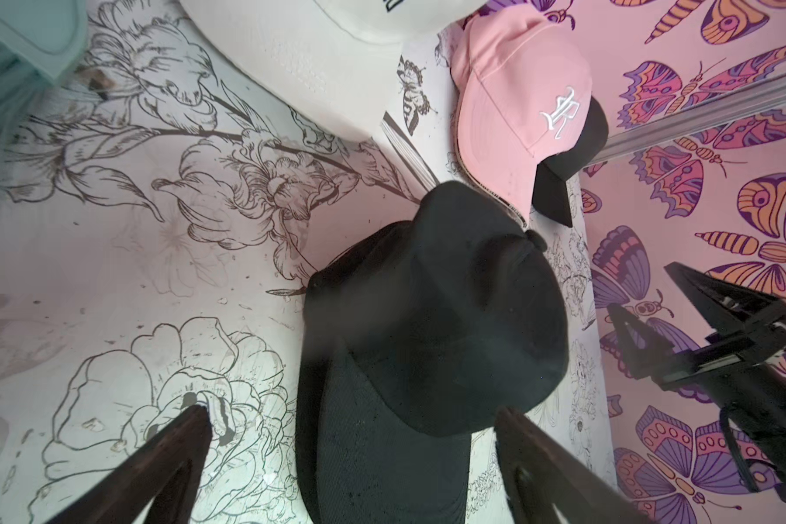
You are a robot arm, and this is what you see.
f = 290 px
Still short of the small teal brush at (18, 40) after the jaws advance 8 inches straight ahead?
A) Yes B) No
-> B
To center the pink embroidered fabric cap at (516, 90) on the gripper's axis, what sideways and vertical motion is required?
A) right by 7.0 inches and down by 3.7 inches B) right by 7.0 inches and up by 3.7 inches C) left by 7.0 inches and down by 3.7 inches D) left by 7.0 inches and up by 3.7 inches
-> B
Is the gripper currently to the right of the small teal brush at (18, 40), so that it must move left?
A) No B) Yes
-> B
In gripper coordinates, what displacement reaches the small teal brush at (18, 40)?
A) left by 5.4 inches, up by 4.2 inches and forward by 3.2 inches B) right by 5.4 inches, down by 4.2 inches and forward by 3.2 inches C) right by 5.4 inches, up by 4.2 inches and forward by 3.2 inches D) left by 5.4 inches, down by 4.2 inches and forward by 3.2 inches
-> A
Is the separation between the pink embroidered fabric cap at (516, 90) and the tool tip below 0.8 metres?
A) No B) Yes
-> B
